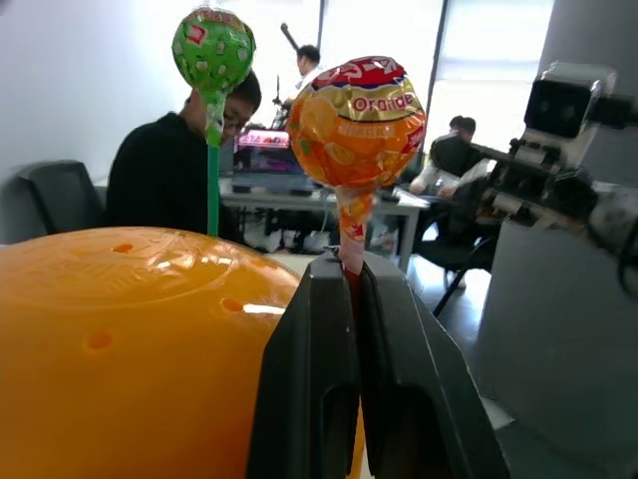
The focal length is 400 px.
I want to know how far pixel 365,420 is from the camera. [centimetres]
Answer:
7.1 centimetres, roughly.
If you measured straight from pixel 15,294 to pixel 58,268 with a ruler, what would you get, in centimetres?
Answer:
Roughly 1.5 centimetres.
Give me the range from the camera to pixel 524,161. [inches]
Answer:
I'd say 10.9 inches.
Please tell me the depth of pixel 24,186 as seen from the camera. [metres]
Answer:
I'd say 0.899 metres.
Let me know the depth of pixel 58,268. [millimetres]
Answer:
Somewhere near 116 millimetres.
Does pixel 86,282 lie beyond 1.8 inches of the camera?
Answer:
Yes
